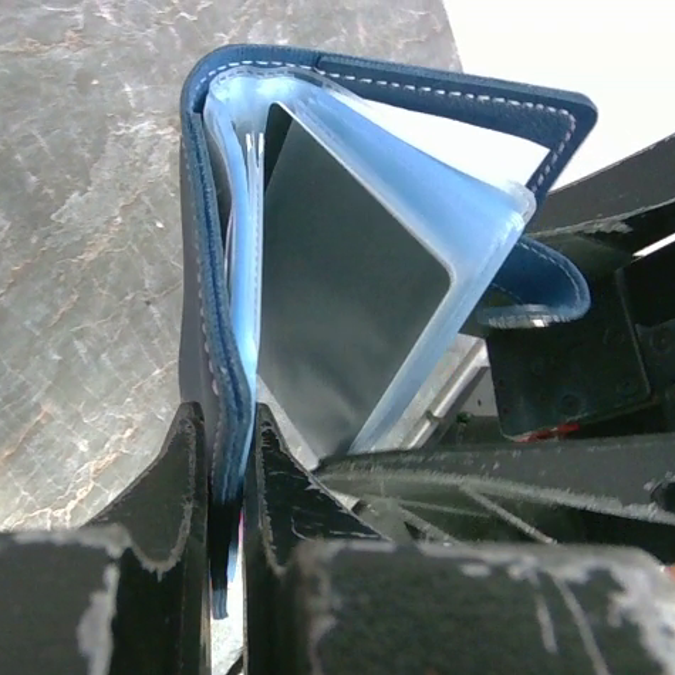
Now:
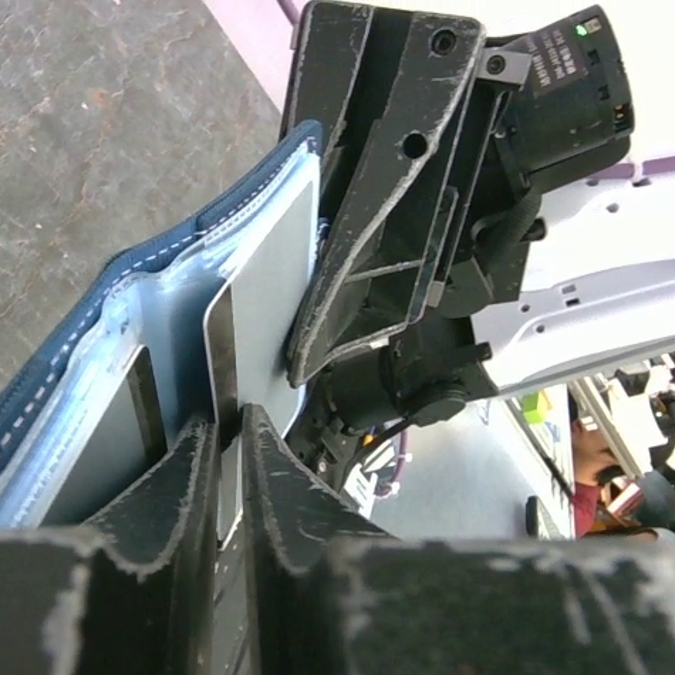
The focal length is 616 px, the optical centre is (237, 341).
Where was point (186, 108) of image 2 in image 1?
hidden
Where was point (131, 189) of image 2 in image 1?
hidden
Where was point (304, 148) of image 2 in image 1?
moved
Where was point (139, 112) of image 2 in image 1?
hidden
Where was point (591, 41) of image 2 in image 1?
out of view
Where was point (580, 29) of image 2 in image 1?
out of view
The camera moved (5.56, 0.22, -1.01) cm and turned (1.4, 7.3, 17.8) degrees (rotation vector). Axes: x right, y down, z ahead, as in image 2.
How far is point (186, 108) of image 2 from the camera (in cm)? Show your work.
Match in image 1: hidden, so can't triangulate
Estimated depth ≈ 54.6 cm
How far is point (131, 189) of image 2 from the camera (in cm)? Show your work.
Match in image 1: hidden, so can't triangulate
Estimated depth ≈ 45.3 cm
